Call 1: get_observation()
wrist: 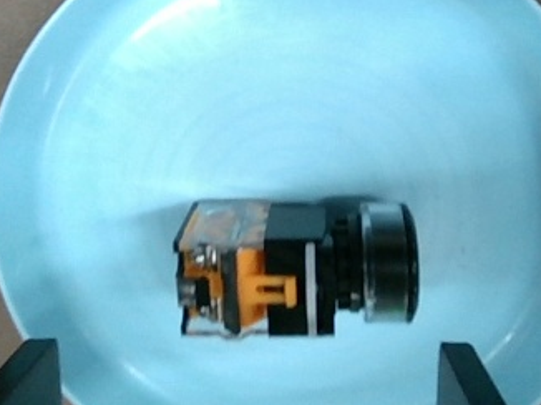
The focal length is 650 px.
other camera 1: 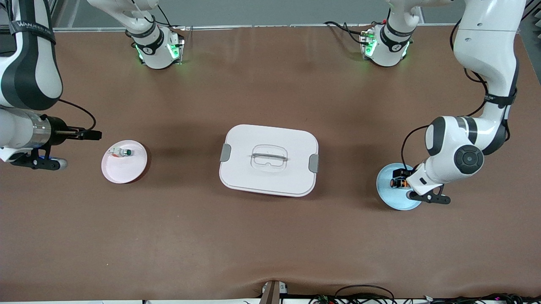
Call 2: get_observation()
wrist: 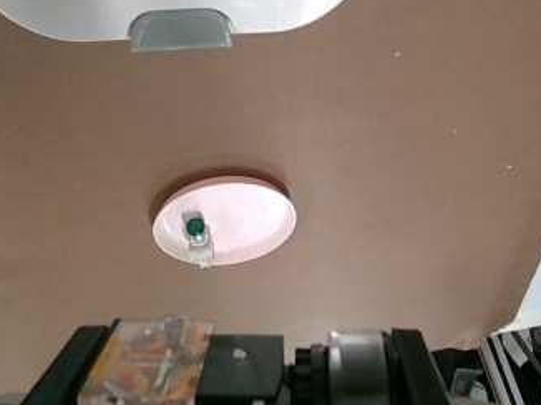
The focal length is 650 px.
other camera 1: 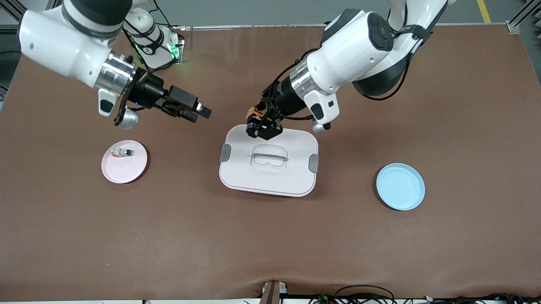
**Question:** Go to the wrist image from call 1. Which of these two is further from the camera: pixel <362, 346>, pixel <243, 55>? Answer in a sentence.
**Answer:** I'd go with pixel <362, 346>.

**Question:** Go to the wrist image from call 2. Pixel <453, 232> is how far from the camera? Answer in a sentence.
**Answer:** Pixel <453, 232> sits about 0.98 meters away.

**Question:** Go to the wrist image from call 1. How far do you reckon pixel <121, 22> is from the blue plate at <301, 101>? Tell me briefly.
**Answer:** 0.06 meters

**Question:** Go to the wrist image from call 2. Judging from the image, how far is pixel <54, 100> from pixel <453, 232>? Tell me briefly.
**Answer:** 0.62 meters

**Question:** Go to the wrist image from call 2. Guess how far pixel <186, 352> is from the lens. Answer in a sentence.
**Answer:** The camera is 0.14 meters from pixel <186, 352>.

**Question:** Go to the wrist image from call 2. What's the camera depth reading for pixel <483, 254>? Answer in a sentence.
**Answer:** The depth is 1.05 meters.

